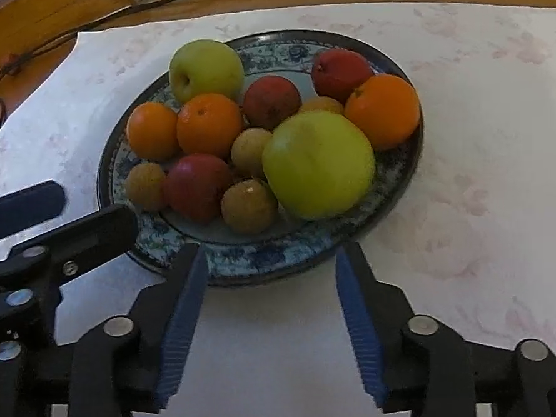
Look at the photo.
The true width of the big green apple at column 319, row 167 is 4.2 cm.
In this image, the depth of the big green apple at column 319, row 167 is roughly 14.1 cm.
